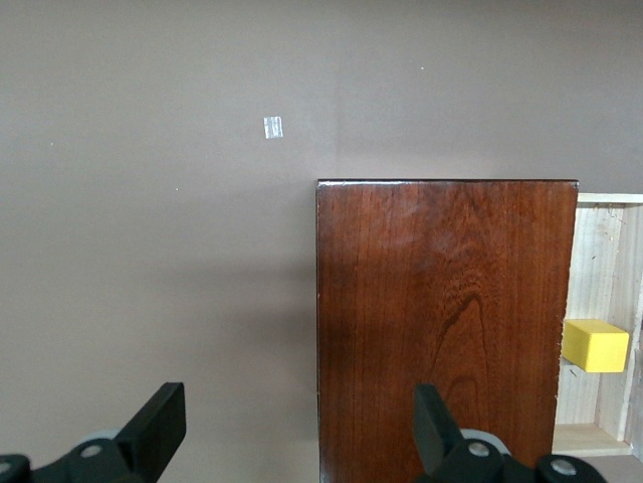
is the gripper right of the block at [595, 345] nope
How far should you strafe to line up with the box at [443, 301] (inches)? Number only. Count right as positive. 5.1
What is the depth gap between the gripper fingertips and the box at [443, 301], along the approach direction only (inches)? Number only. 8.9
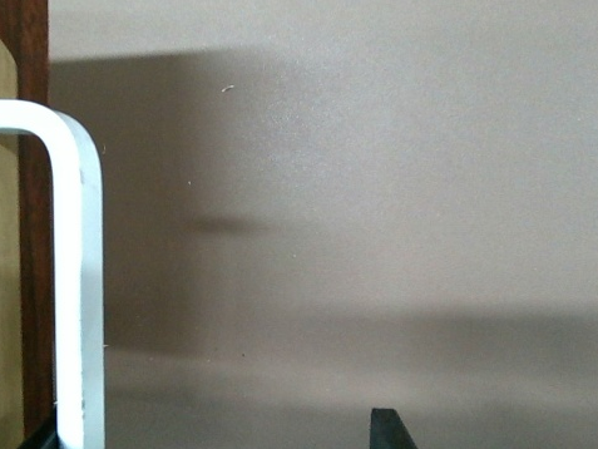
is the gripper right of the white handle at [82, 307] yep
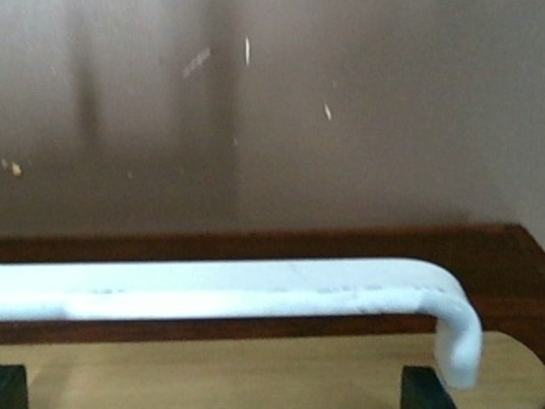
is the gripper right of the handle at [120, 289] yep
